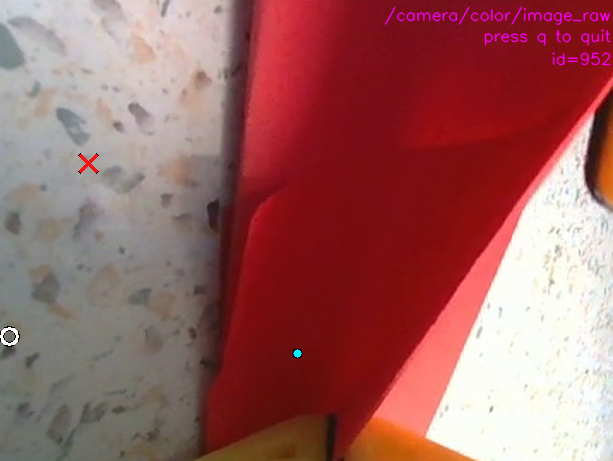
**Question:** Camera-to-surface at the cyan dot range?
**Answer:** It's 8.4 cm away.

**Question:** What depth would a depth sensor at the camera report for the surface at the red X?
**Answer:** That's 6.1 cm.

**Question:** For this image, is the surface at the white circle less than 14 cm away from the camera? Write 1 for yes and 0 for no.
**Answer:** 1

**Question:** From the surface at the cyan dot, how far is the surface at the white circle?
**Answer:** About 3.5 cm, straight-line.

